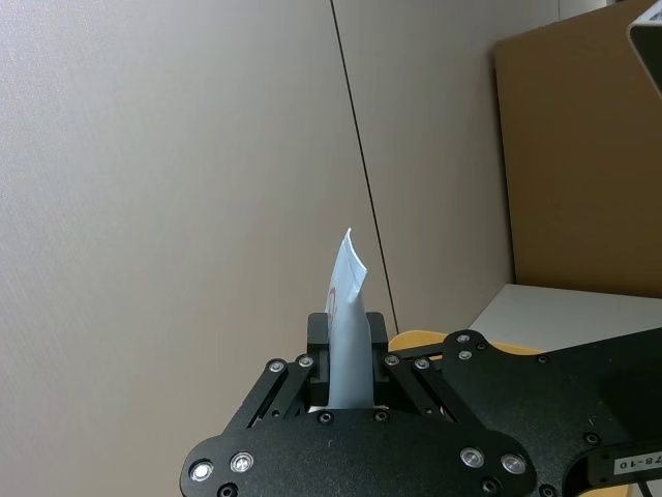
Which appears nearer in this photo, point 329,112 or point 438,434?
point 438,434

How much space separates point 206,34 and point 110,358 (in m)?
0.290

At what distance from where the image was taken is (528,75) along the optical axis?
2.495 ft

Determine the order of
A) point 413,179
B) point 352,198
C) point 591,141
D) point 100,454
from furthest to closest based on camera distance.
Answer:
point 591,141, point 413,179, point 352,198, point 100,454

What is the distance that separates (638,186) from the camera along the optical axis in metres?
0.713

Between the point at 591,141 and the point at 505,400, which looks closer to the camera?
the point at 505,400

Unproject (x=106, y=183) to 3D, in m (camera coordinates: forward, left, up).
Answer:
(0.311, 0.172, 0.051)

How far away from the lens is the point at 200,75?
361 millimetres

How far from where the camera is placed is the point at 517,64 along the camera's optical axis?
2.507 ft

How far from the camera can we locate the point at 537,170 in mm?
817

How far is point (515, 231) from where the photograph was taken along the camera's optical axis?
2.962 feet

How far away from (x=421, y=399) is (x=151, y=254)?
10.90 inches

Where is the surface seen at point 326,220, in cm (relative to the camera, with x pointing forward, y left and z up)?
(49.1, 0.4, 3.7)

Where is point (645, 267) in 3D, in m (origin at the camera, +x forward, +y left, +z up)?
(0.756, -0.593, -0.032)

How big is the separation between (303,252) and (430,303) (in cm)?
31.2

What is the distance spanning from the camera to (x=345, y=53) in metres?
0.498

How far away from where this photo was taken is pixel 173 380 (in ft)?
1.187

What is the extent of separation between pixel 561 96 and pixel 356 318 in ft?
2.538

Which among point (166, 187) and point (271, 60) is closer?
point (166, 187)

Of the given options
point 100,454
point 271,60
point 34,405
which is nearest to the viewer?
point 34,405

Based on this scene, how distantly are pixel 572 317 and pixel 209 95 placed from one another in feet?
2.438

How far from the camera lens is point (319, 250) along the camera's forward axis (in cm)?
48.6

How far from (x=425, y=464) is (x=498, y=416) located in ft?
0.160
